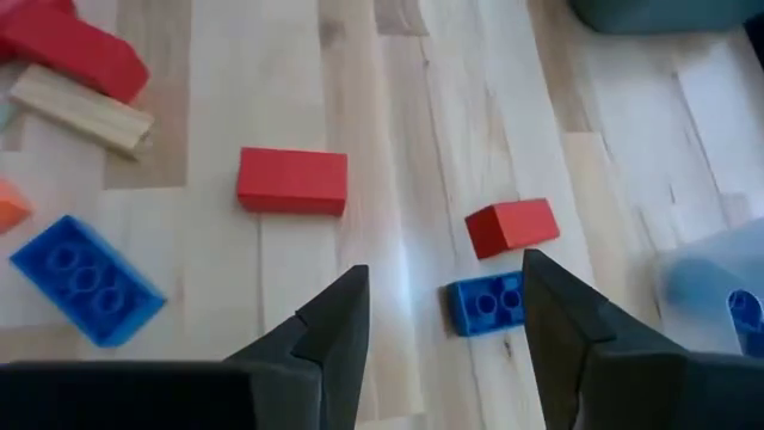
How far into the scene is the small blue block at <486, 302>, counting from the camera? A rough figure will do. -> Estimated at 9 inches.
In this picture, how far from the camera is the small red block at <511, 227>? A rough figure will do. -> It's roughly 10 inches from the lens.
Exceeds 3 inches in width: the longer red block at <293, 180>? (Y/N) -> N
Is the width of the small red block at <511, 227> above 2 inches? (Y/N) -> N
